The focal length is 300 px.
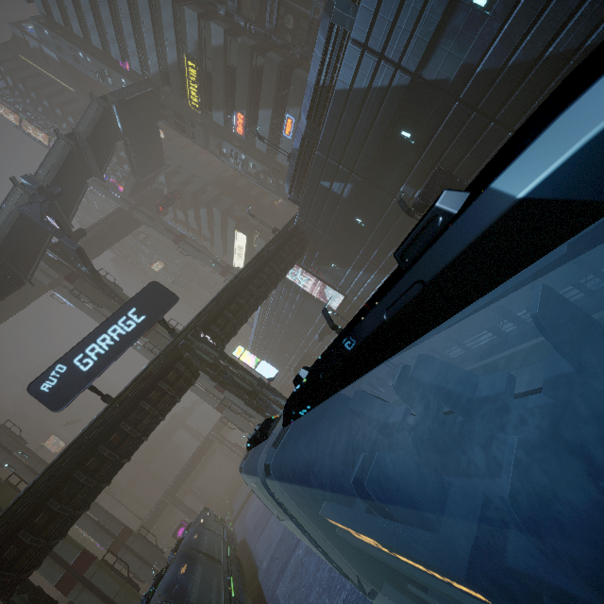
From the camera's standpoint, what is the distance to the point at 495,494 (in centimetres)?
287

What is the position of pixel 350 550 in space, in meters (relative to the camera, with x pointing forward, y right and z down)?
(5.08, 0.82, 4.18)

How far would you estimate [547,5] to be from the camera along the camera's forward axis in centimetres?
1098

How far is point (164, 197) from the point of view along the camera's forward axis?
44375 millimetres

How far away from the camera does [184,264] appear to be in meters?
76.5

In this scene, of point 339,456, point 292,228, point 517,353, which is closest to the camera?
point 517,353

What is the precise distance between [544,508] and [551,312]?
125cm

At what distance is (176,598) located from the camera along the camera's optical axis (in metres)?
13.1

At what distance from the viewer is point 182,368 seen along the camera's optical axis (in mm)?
17984

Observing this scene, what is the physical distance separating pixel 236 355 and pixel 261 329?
26.9m

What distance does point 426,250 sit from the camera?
139cm

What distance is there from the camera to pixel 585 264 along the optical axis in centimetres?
712

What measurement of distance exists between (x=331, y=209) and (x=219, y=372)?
45.7 feet

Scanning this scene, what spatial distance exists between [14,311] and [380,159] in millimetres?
51384

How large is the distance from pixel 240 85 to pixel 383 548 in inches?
1457

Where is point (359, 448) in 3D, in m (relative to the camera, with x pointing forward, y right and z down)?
(5.89, 1.11, 2.86)

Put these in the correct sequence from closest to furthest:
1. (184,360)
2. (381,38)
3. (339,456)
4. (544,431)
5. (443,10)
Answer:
(544,431)
(339,456)
(443,10)
(381,38)
(184,360)

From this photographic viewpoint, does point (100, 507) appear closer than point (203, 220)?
Yes

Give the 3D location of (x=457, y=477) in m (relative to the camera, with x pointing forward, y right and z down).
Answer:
(3.48, 1.79, 2.02)

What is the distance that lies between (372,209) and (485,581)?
21520mm

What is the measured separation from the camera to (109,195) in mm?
47625

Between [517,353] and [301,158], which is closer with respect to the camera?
[517,353]

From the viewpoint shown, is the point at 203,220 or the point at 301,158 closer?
the point at 301,158
